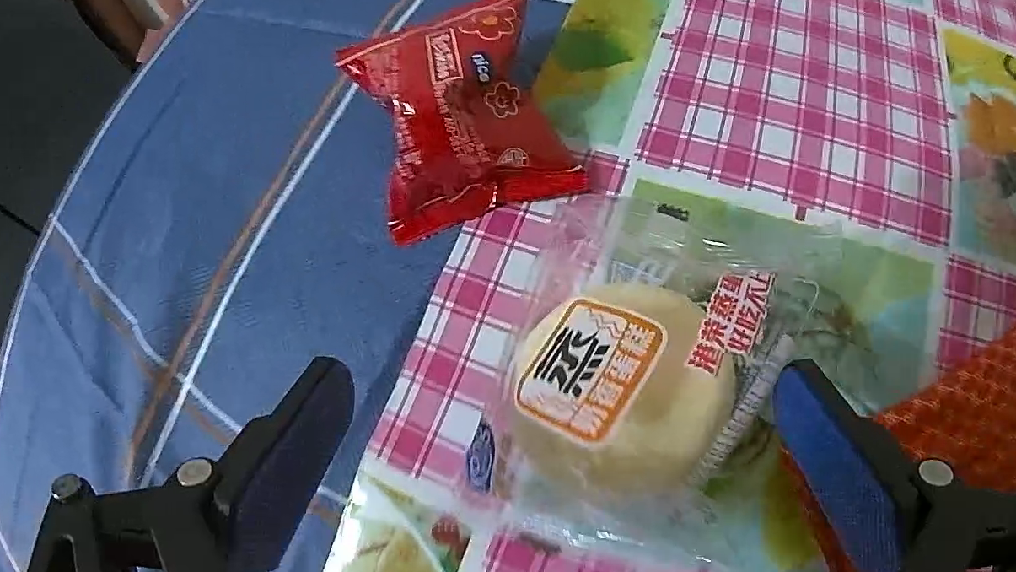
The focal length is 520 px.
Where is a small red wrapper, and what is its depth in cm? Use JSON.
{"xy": [475, 145], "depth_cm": 15.4}
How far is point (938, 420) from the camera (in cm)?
11.8
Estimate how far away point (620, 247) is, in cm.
16.6
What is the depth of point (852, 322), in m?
0.145
